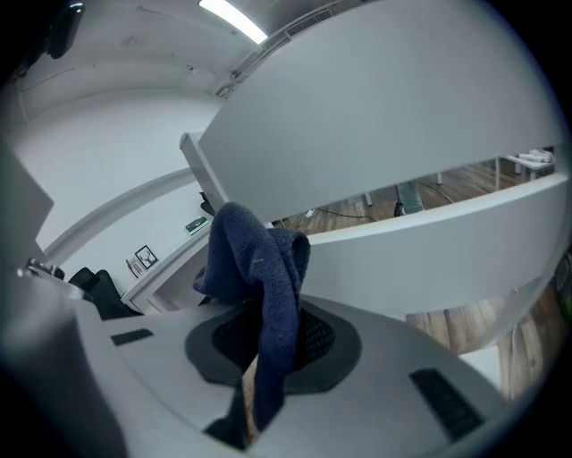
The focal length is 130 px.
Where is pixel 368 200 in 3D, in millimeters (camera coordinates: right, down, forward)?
(1006, -320, 1362)

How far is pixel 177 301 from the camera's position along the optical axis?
1139 mm

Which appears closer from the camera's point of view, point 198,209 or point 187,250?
point 187,250

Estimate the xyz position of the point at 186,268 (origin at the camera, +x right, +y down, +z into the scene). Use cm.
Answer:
(-104.0, 44.3, 130.4)

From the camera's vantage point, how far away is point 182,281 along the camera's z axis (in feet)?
4.072

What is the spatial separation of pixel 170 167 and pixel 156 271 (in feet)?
4.741

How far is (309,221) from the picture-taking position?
190.4cm

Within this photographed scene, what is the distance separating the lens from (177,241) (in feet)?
4.205

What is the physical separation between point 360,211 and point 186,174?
2177 mm

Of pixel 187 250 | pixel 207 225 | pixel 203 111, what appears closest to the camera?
pixel 187 250

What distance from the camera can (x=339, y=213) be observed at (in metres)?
1.623

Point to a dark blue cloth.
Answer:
[257, 269]

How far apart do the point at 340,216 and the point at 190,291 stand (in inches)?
75.96

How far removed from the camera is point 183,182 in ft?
4.753

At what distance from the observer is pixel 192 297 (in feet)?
4.179

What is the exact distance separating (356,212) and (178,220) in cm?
203.2

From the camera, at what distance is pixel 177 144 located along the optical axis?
1.327m

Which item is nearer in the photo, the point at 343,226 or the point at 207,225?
the point at 207,225
